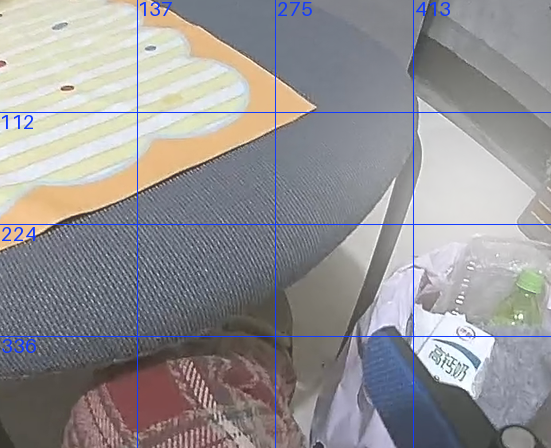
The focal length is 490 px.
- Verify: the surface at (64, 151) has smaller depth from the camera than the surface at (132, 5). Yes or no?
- yes
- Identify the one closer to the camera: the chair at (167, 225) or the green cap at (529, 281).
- the chair
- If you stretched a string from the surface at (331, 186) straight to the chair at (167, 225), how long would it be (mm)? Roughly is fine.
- roughly 103mm
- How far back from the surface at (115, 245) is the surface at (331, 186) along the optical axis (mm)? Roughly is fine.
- roughly 59mm
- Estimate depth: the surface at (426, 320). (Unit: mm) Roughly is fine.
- roughly 510mm
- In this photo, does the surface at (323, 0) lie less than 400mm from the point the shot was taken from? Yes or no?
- no
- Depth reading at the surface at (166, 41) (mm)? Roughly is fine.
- roughly 372mm
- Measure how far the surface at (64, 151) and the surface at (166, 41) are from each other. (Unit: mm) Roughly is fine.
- roughly 151mm
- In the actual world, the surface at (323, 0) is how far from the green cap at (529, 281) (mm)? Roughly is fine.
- roughly 538mm
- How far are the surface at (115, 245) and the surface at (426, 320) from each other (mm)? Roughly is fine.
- roughly 379mm
